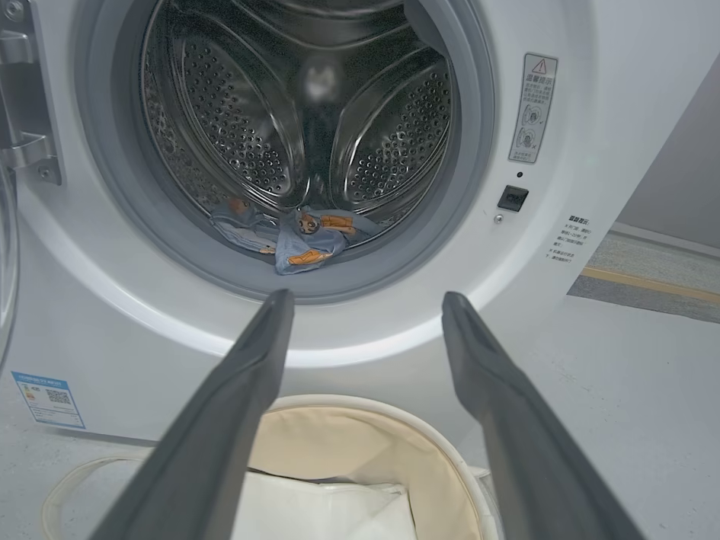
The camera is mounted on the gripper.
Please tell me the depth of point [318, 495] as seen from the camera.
It's 486 mm away.
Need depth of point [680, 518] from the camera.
Its depth is about 642 mm.
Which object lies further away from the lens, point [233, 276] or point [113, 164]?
Probably point [233, 276].
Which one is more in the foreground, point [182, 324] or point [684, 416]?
Closer: point [182, 324]
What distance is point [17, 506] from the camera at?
I'd say 479 mm.
